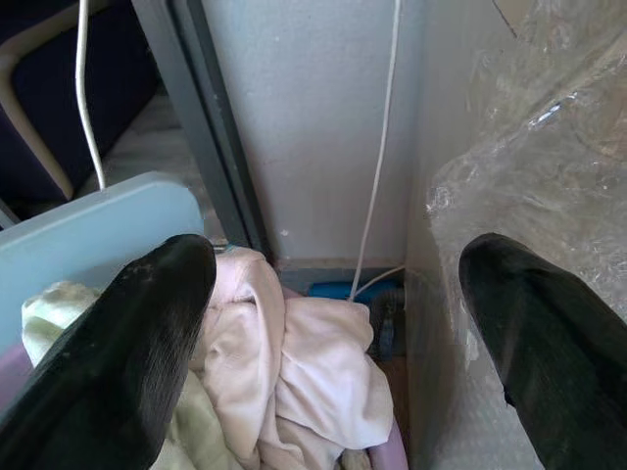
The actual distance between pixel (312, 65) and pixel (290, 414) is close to 57.6 cm.
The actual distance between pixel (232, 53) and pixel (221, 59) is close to 2.2 cm.
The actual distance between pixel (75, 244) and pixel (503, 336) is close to 34.5 cm.
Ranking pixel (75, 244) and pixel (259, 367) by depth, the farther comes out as pixel (75, 244).
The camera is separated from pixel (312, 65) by 66.2 cm.
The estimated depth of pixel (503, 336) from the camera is 8.3 cm.
